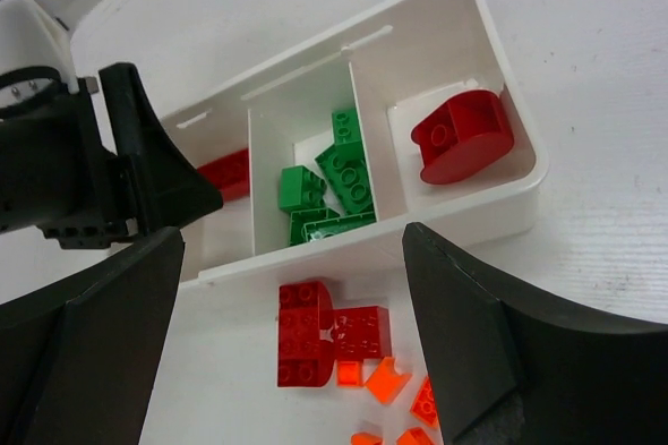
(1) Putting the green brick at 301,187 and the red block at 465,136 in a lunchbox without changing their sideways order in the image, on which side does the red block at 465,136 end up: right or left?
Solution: right
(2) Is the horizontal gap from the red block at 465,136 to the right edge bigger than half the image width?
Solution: no
